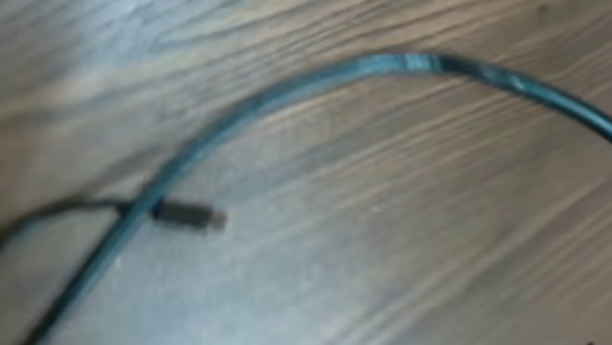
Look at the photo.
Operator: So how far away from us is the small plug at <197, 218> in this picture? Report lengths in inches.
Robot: 12 inches
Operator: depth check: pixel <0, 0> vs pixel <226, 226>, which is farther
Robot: pixel <226, 226>
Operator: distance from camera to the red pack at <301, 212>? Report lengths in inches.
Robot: I don't see the red pack anywhere in the frame.
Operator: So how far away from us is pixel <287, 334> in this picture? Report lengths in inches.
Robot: 13 inches
